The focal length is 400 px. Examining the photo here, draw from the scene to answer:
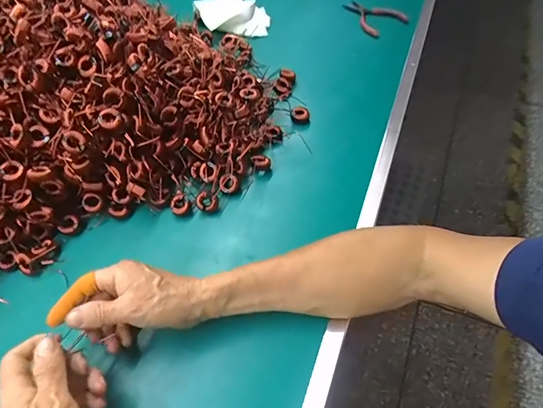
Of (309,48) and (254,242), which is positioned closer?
(254,242)

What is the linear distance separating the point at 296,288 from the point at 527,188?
1.291 metres

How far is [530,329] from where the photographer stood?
30.6 cm

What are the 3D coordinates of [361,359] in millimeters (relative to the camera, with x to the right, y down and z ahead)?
(237, 407, 1058)

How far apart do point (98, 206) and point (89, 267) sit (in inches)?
2.94

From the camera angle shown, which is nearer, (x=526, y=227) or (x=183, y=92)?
(x=183, y=92)

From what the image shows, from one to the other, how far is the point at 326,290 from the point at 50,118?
0.357 metres

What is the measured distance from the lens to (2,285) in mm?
454

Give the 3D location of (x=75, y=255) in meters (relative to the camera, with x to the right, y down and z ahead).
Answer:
(-0.234, 0.062, 0.472)

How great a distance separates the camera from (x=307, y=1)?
1066mm

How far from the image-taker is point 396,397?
3.299 ft

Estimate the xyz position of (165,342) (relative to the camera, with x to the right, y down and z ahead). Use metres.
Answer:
(-0.108, 0.141, 0.404)

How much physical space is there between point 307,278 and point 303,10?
92.1 cm

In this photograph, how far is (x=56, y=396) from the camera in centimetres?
29.6

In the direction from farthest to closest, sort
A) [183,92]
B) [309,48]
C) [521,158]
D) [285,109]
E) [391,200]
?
[521,158]
[391,200]
[309,48]
[285,109]
[183,92]

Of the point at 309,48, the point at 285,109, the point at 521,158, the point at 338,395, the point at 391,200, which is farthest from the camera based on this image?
the point at 521,158

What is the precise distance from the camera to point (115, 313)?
0.357 metres

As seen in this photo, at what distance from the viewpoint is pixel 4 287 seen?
45.3 cm

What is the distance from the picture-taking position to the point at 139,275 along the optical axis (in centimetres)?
37.1

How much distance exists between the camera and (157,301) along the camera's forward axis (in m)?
0.362

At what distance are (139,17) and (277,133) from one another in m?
0.233

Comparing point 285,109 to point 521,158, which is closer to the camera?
point 285,109

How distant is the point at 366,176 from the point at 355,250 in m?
0.508
